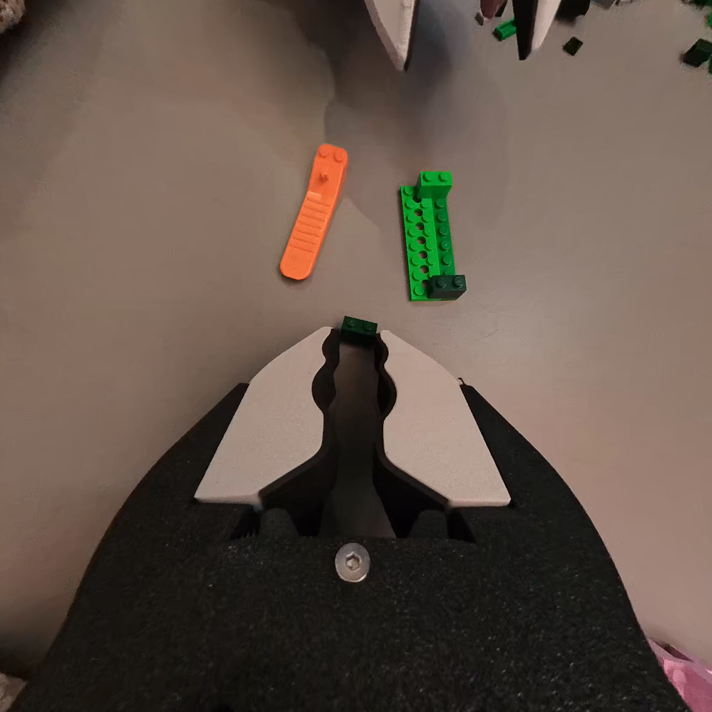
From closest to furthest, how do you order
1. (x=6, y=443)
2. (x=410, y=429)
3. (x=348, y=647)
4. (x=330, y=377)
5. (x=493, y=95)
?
(x=348, y=647)
(x=410, y=429)
(x=330, y=377)
(x=6, y=443)
(x=493, y=95)

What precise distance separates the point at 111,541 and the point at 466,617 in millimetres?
62

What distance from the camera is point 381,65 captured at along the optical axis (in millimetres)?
177

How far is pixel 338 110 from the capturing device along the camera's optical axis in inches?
6.71

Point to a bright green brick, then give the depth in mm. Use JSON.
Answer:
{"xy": [435, 183], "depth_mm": 149}

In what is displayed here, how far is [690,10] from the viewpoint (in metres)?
0.20

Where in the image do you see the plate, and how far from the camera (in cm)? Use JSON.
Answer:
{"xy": [427, 239], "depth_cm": 15.4}

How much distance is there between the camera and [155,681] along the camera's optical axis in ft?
0.12

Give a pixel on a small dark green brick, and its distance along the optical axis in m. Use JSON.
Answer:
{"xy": [359, 328], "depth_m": 0.137}

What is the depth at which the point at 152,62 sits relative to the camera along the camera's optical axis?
17.0cm

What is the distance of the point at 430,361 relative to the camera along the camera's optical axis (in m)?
0.10

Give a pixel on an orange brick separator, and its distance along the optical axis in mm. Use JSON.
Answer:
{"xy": [314, 214], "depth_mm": 152}

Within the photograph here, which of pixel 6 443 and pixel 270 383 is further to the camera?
pixel 6 443

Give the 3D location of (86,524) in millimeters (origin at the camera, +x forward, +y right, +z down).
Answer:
(126, -113, 71)

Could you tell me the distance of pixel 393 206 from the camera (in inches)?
6.33

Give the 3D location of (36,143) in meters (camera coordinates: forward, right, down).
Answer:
(0.157, -0.168, -0.112)

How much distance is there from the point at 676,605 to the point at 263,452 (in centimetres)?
19.2

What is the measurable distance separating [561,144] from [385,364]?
0.592 ft

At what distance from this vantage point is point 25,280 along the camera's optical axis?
0.472 feet

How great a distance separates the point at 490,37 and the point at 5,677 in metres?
0.39
